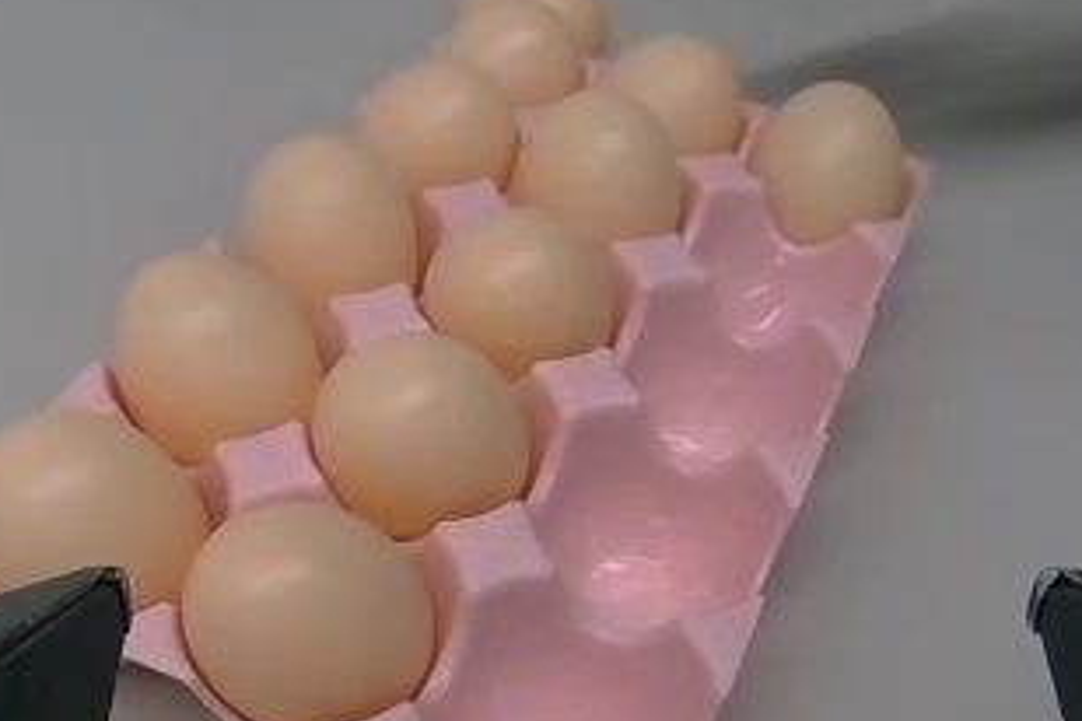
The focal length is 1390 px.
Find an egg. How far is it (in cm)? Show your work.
Location: (306, 621)
Edge pixels: (186, 646), (423, 583)
Size in the image = √((423 - 186)² + (646 - 583)²) = 245 px
Physical size ≈ 4.0 cm
Distance = focal length × physical size / size in the image = 1390 × 4.0 / 245 = 22.7 cm
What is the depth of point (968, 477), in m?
0.31
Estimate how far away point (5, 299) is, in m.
0.32
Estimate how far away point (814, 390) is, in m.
0.28
